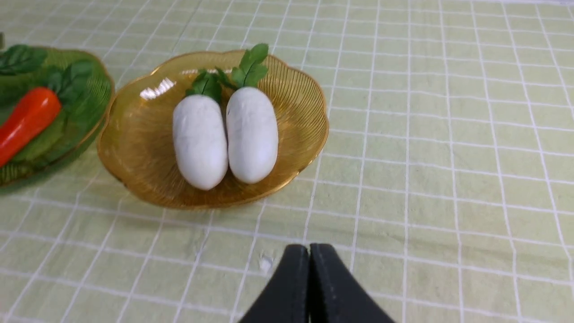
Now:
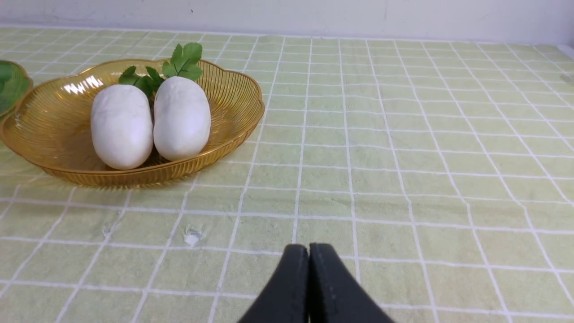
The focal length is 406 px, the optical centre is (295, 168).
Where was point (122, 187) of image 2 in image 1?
[205, 207]
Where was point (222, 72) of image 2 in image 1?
[287, 70]
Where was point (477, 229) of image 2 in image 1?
[518, 278]
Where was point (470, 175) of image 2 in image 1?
[524, 209]
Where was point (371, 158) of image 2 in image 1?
[429, 181]
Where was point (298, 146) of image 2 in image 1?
[359, 160]
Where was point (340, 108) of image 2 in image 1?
[404, 109]
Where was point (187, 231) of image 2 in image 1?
[261, 257]
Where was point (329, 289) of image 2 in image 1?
on the gripper
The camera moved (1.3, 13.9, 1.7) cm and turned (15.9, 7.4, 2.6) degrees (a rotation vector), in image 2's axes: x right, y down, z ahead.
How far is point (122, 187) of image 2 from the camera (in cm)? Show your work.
In image 1: (205, 207)
Lens distortion: small
With the camera's turn undone = (205, 207) rotated by (-15.9, -7.4, -2.6) degrees = (144, 337)
Disparity in y = 337 - 187 = 150 px
Pixels from centre = 337 - 168 = 169 px
Depth = (focal length * move down - pixels from centre * move ahead) / disparity = (406 * 13.9 - 169 * 1.7) / 150 = (5643.4 - 287.3) / 150 = 5356.1 / 150 = 35.7 cm
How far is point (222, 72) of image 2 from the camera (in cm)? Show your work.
In image 1: (287, 70)
Lens distortion: small
With the camera's turn undone = (287, 70) rotated by (-15.9, -7.4, -2.6) degrees = (233, 186)
Disparity in y = 186 - 72 = 114 px
Pixels from centre = 186 - 168 = 18 px
Depth = (focal length * move down - pixels from centre * move ahead) / disparity = (406 * 13.9 - 18 * 1.7) / 114 = (5643.4 - 30.6) / 114 = 5612.8 / 114 = 49.2 cm
